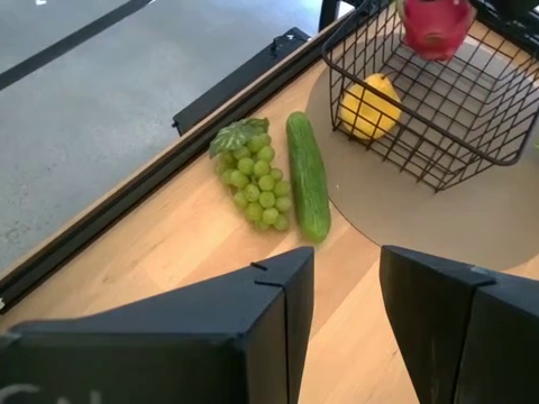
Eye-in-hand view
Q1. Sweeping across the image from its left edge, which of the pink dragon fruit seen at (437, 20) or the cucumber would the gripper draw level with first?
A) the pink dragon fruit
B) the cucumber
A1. B) the cucumber

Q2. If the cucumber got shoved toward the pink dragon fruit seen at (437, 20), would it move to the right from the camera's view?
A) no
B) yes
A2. B) yes

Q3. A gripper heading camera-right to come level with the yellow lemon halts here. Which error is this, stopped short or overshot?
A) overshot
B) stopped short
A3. B) stopped short

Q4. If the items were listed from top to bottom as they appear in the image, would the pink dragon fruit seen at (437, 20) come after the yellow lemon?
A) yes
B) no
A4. B) no

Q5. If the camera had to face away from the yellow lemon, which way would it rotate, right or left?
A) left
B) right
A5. A) left

